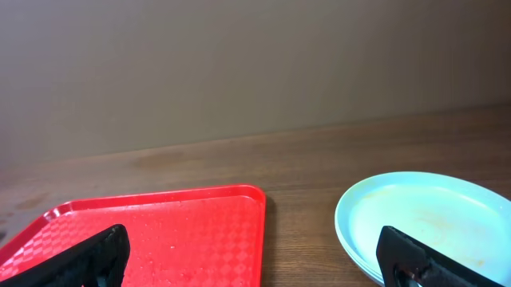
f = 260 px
1. What's the approach distance from the fingertips to the tray at column 196, row 227 (meters)? Digits only.
0.216
2. so is the tray at column 196, row 227 left of the tool tip or what
(Y/N)
Y
